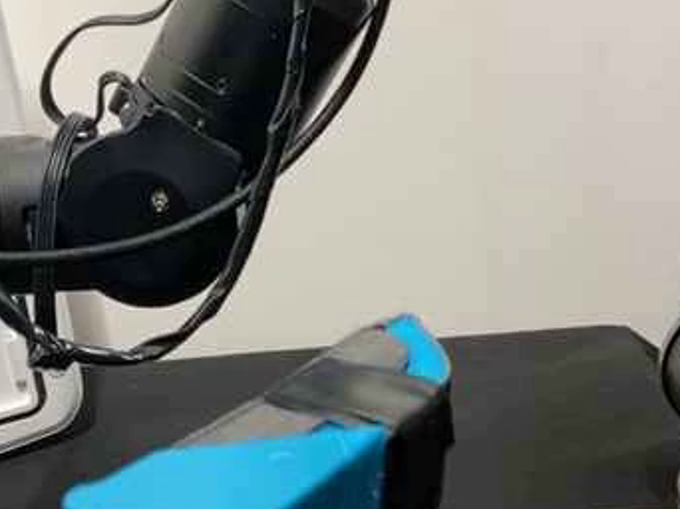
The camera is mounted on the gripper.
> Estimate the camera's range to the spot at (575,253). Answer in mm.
Roughly 747 millimeters from the viewpoint.
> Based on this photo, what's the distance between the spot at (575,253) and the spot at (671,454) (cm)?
It's about 23.4 centimeters.
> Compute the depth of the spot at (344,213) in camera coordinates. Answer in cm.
About 73.7 centimeters.
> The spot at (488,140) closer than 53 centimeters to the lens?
no
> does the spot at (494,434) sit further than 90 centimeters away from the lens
no
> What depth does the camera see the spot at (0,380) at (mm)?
It's about 620 millimeters away.
